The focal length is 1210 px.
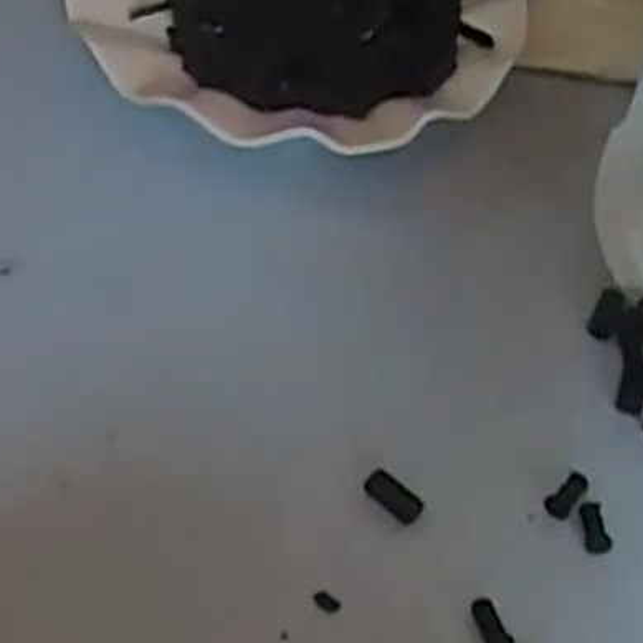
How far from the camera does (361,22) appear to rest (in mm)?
493

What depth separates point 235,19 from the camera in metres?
0.502

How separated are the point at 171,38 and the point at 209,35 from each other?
2.2 cm

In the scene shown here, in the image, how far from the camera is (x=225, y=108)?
1.570ft

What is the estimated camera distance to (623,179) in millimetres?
410

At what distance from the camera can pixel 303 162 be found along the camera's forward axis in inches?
17.46

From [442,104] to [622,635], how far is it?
0.708ft

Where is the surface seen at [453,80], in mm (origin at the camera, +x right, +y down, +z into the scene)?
(52, -94, 477)

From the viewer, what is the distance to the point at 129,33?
1.623 feet

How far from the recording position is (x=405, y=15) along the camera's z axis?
0.504 metres

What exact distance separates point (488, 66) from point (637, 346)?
0.141 meters

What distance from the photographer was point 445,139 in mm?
458

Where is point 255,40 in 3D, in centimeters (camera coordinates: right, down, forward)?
(-2.6, -11.2, 49.4)

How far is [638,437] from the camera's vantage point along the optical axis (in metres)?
0.387

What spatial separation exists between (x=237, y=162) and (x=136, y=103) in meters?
0.046

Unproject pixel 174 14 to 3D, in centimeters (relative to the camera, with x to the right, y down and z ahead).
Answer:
(-5.9, -12.3, 50.2)

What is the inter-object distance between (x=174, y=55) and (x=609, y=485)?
0.803 feet
